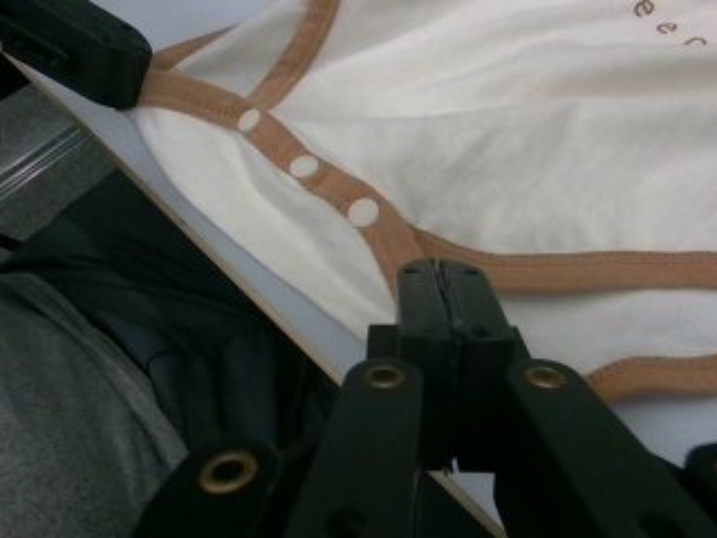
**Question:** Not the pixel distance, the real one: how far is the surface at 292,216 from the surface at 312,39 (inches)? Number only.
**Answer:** 3.8

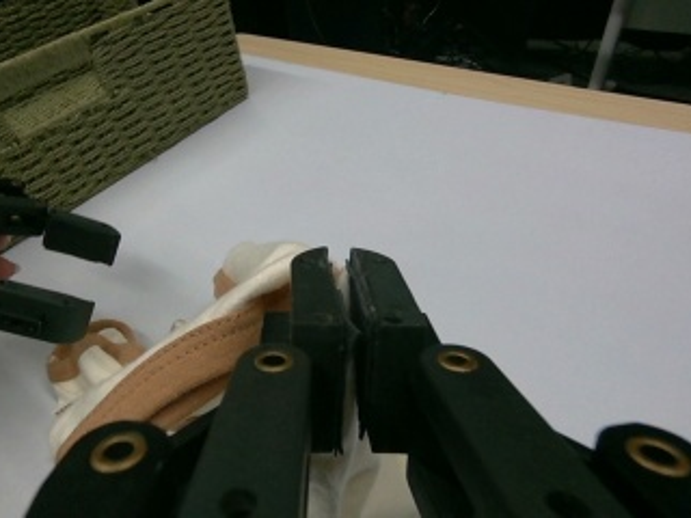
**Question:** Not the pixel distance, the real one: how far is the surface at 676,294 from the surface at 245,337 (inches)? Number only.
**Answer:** 10.2

